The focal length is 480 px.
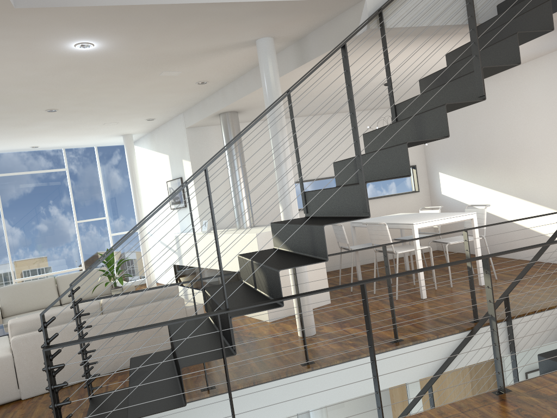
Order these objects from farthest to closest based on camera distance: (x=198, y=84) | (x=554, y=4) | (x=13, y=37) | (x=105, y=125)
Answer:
(x=105, y=125)
(x=198, y=84)
(x=13, y=37)
(x=554, y=4)

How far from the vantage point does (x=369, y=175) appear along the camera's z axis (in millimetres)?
2771

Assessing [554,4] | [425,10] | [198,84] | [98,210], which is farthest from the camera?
[98,210]

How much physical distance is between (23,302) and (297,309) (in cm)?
368

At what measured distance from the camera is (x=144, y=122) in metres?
6.50

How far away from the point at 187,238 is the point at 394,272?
2.61 meters

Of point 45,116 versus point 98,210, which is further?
point 98,210

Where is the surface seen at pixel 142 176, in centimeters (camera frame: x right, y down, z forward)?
(-225, -75, 801)

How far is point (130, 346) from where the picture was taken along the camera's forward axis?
378cm

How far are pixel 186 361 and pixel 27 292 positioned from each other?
453cm

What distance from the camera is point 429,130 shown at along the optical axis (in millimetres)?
2566

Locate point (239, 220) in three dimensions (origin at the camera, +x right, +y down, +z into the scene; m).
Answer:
(-0.45, -0.01, 5.61)

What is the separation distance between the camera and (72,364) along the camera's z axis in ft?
11.7

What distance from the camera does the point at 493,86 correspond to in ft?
18.8

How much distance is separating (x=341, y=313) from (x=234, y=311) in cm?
257

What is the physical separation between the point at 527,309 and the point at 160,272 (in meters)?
5.74

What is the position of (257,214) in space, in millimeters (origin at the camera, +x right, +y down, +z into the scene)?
(-291, -101, 6532)

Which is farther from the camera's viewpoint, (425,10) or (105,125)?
(105,125)

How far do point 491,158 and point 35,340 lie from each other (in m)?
5.27

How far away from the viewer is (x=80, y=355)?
3.58 meters

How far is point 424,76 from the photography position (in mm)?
5159

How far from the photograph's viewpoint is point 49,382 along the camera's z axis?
1.86 metres

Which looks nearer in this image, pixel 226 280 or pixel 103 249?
pixel 226 280
